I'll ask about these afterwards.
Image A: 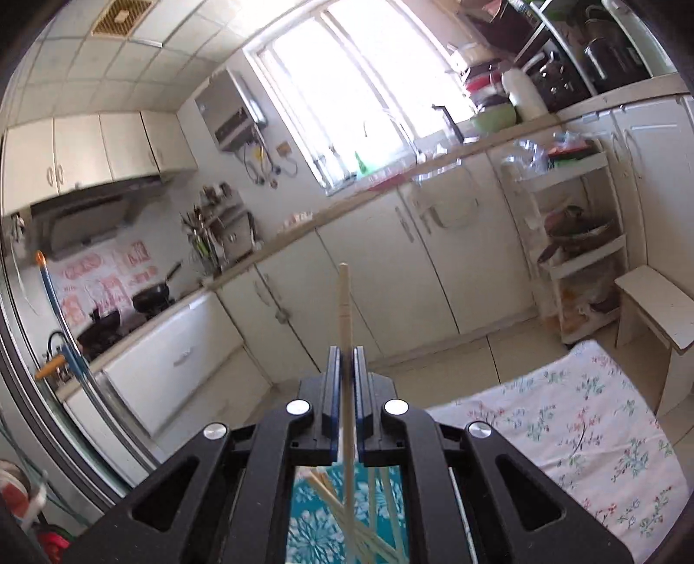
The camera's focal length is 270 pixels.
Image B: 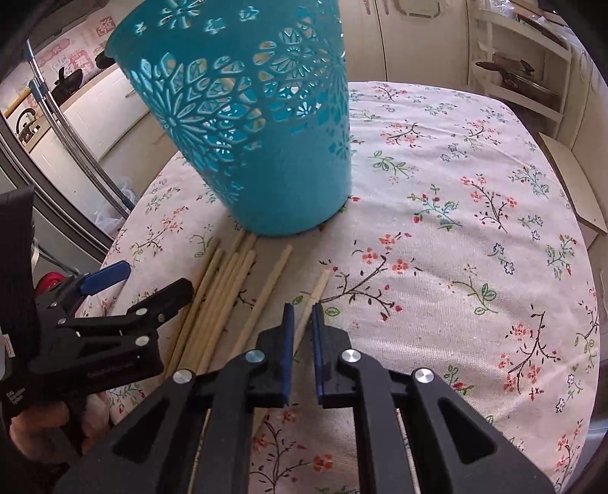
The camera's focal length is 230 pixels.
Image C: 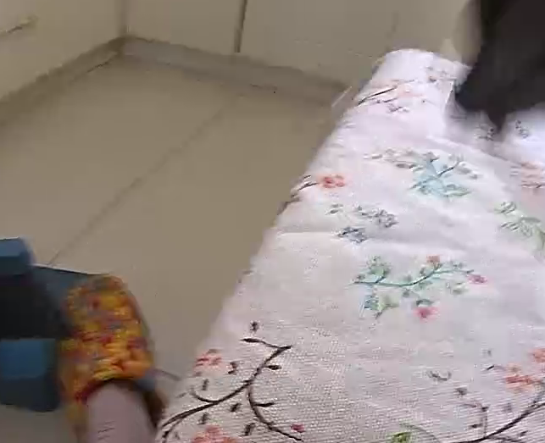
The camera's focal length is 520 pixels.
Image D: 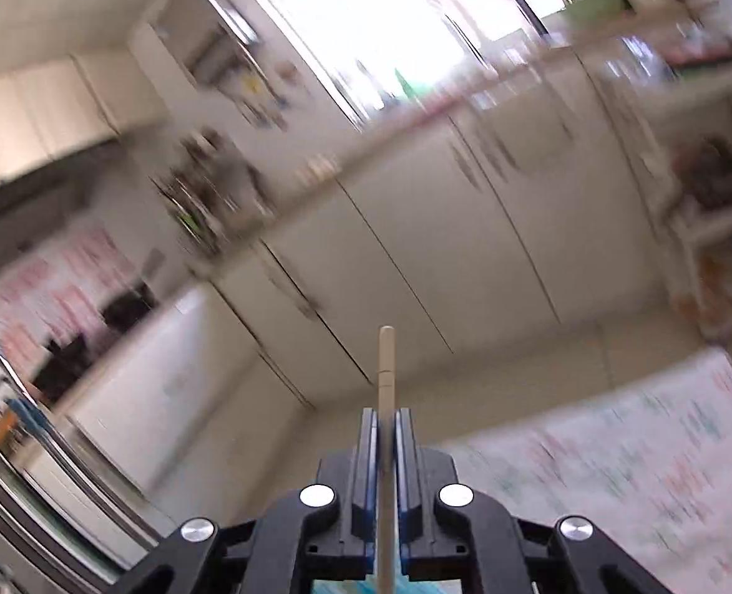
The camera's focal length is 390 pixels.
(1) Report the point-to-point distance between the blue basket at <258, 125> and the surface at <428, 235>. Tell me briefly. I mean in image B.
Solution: I get 0.12 metres.
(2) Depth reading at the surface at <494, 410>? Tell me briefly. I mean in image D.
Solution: Its depth is about 1.02 metres.
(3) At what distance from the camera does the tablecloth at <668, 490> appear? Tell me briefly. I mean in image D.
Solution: The camera is 0.20 metres from the tablecloth at <668, 490>.
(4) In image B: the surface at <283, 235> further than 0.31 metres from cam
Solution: No
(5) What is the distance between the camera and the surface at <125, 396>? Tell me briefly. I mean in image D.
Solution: About 0.99 metres.
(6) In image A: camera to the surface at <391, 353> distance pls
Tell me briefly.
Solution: Depth: 1.21 metres.
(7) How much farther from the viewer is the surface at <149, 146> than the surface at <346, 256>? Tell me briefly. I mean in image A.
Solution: Something like 0.18 metres.
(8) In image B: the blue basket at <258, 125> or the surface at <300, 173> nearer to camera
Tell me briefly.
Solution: The blue basket at <258, 125>.
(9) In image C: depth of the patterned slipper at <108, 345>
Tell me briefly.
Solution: The depth is 0.51 metres.
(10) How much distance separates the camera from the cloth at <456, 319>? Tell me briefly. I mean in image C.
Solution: Depth: 0.17 metres.
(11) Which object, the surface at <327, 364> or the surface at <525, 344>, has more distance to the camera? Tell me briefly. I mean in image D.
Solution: It's the surface at <327, 364>.
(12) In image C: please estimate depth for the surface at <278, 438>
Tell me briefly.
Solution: Close to 0.13 metres.
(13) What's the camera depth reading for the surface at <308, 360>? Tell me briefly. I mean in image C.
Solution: Depth: 0.15 metres.
